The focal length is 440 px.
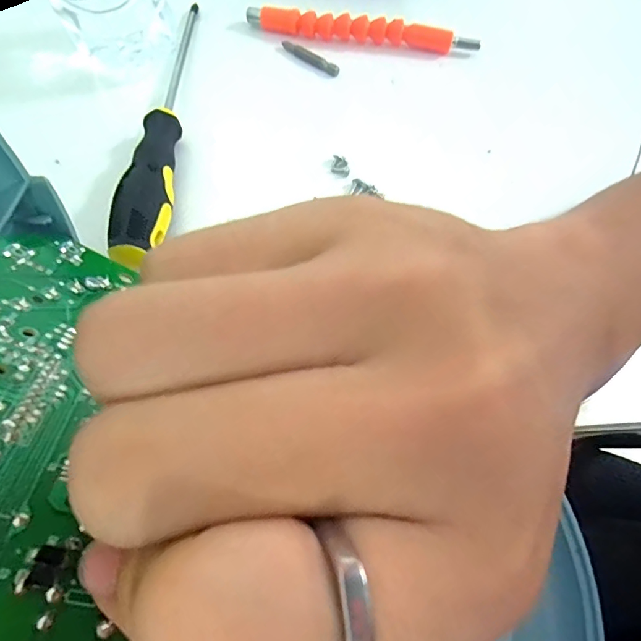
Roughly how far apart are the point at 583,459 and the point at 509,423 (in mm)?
533

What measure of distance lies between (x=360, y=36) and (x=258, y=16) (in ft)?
0.250

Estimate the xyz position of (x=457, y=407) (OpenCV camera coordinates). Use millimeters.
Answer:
(19, 12, 60)

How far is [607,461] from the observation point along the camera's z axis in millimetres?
499

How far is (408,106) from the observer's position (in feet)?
1.050

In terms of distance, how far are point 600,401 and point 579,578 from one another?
1186 mm

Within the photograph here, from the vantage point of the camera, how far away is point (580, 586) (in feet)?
0.585

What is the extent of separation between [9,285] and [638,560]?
0.506 m

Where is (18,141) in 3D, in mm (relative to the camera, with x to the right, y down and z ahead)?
(-191, -113, 279)

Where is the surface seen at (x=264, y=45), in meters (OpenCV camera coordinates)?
(-0.040, -0.202, 0.320)

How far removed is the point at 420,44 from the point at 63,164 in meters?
0.259

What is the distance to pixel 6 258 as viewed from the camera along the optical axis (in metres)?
0.136

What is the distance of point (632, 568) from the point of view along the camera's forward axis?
377 millimetres

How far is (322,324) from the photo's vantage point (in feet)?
0.218

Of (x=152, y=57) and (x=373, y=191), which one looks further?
(x=152, y=57)

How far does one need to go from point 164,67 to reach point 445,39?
7.93 inches

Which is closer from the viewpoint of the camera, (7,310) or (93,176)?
(7,310)

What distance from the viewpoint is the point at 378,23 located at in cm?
31.1

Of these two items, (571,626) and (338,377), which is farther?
(571,626)

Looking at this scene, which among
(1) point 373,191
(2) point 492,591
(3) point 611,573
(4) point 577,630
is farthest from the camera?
(3) point 611,573

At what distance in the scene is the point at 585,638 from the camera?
0.566 feet

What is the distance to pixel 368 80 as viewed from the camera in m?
0.309

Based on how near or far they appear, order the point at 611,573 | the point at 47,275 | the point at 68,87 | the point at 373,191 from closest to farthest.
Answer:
the point at 47,275 < the point at 373,191 < the point at 68,87 < the point at 611,573
